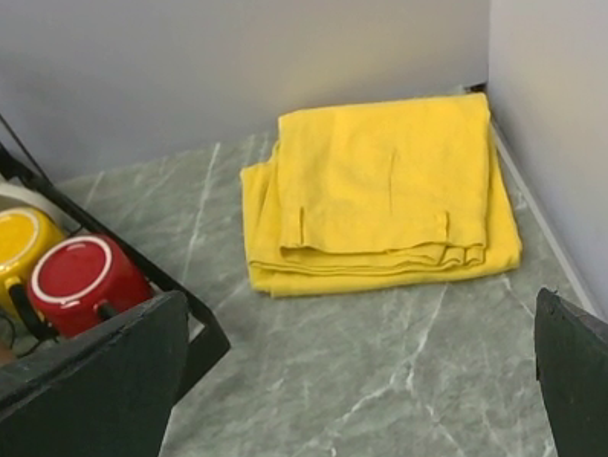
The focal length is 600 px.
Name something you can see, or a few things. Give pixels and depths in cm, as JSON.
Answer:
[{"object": "folded yellow cloth", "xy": [376, 191], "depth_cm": 64.3}]

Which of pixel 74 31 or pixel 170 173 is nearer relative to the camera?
pixel 74 31

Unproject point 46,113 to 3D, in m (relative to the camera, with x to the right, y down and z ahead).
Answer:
(-0.293, -0.132, 0.729)

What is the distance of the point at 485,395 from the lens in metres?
0.513

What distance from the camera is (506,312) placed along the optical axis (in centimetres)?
55.8

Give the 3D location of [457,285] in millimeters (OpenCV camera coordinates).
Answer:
(154, 57, 587)

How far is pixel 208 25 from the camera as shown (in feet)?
2.201

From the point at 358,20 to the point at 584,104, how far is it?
0.290 m

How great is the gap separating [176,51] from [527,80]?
38.9 centimetres

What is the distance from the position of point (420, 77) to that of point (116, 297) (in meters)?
0.456

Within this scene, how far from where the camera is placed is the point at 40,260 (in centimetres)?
56.0

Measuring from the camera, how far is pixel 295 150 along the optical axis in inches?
27.60

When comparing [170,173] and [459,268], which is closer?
[459,268]

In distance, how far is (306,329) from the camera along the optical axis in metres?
0.590

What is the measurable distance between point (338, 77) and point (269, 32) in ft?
0.342

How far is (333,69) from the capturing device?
734 millimetres

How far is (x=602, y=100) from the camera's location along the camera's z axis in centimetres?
47.4

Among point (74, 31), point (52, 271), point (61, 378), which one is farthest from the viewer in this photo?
point (74, 31)
